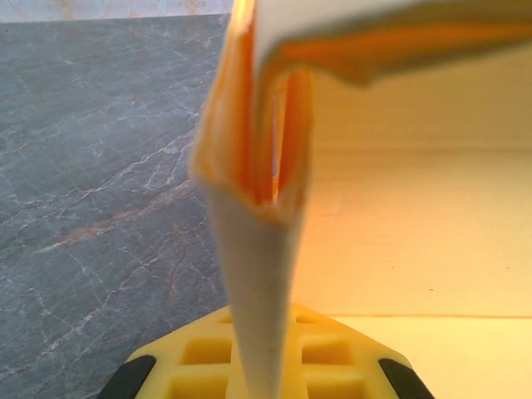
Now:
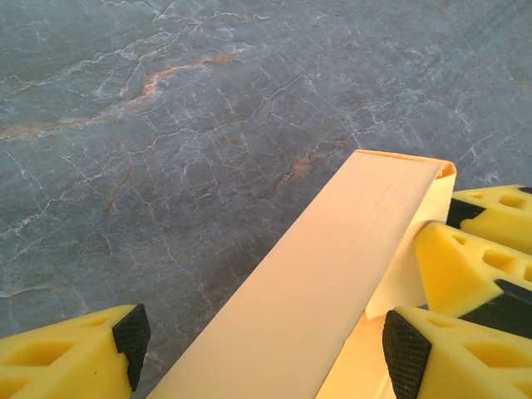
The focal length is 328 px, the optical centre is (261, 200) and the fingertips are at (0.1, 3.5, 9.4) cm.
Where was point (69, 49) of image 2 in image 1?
[120, 157]
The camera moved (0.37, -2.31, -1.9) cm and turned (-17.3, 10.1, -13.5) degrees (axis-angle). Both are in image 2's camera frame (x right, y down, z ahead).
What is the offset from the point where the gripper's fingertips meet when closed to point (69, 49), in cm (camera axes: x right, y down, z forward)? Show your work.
In image 1: (120, 157)
Lens distortion: small
With the camera's turn undone = (120, 157) rotated by (17.3, -10.1, 13.5) degrees = (54, -10)
Shift in y = -10 − 49 = -59 px
Pixels from centre = -10 − 200 = -210 px
Depth = (focal length × move down − pixels from centre × move ahead) ÷ shift = (328 × (-2.31) − (-210) × (-1.9)) ÷ (-59) = (-757.68 − 399) ÷ (-59) = -1156.68 ÷ (-59) = 19.6 cm
Right of the camera ≈ -11.6 cm
Down from the camera ≈ -9.2 cm
Offset = (right, down, depth) − fingertips = (-11.6, -9.2, 19.6) − (0.1, 3.5, 9.4) = (-11.7, -12.7, 10.2) cm
Between the fingers? no
